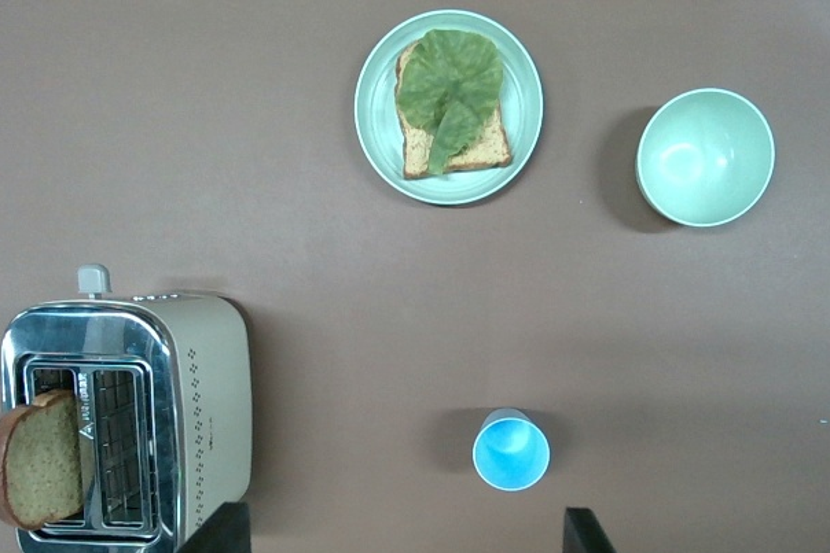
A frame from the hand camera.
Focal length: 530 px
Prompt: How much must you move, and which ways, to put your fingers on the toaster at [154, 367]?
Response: left 23.4 cm, then up 1.0 cm, then forward 28.7 cm

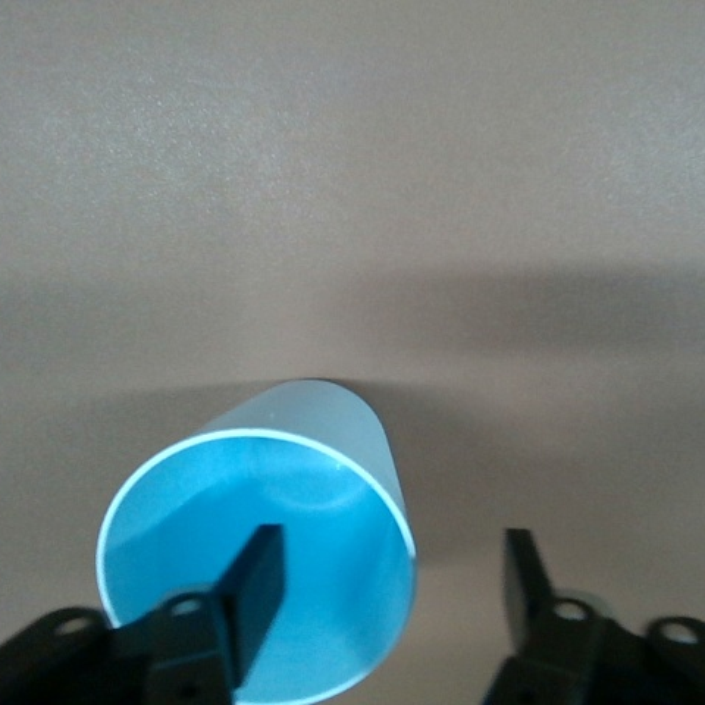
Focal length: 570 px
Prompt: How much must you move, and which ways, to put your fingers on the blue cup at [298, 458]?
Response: left 3.9 cm, then up 2.0 cm, then forward 5.2 cm

